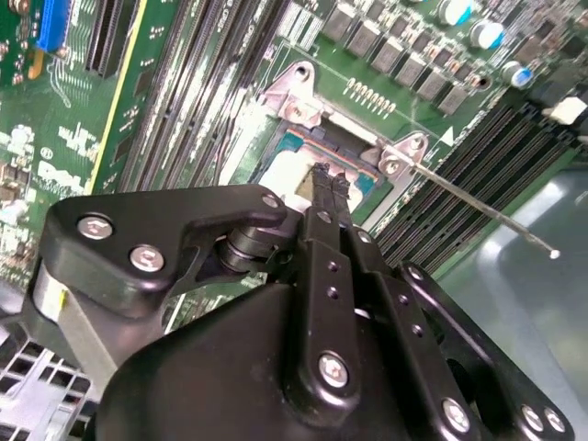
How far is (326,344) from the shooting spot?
0.217 ft

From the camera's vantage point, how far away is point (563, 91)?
0.12 meters

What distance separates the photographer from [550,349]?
0.441 ft

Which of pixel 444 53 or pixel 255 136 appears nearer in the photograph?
pixel 444 53

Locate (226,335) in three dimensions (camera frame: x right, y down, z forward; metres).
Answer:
(-0.012, 0.021, 0.066)

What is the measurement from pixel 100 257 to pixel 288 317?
3.9 cm

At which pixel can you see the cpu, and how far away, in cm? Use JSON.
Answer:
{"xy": [285, 175], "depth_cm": 15.6}

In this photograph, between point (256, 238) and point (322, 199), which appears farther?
point (322, 199)

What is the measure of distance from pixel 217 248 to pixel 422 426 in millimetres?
71

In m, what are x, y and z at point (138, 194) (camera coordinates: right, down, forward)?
(-0.036, -0.006, 0.085)

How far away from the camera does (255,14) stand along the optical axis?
126 millimetres

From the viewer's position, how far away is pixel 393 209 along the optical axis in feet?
0.56

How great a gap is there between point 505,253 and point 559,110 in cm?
7.1

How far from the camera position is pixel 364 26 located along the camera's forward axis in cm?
12.4

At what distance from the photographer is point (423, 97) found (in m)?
0.14

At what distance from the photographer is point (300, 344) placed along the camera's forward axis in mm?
65

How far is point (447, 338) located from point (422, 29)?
0.10m

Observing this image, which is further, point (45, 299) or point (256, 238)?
point (256, 238)
